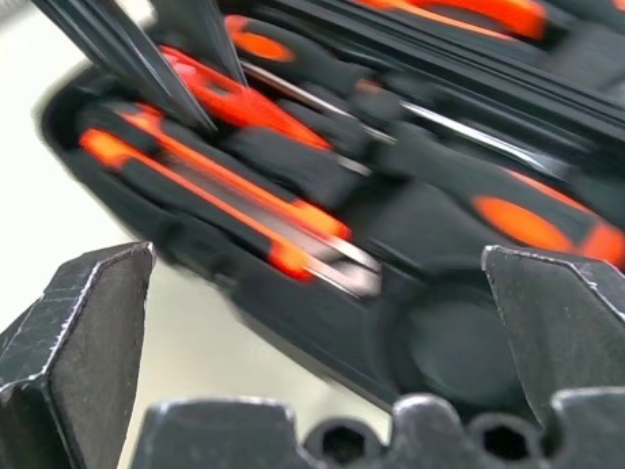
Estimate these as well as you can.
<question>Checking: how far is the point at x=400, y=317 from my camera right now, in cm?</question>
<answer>Somewhere near 17.5 cm.</answer>
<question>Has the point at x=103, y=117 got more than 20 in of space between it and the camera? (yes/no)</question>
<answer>no</answer>
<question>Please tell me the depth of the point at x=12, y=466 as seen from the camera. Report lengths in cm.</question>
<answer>Roughly 5.6 cm.</answer>
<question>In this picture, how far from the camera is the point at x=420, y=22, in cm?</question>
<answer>Estimated at 25.6 cm.</answer>
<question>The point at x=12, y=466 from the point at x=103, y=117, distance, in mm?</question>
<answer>Just about 207 mm.</answer>
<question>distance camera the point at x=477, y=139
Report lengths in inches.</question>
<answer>Roughly 8.9 in from the viewpoint.</answer>
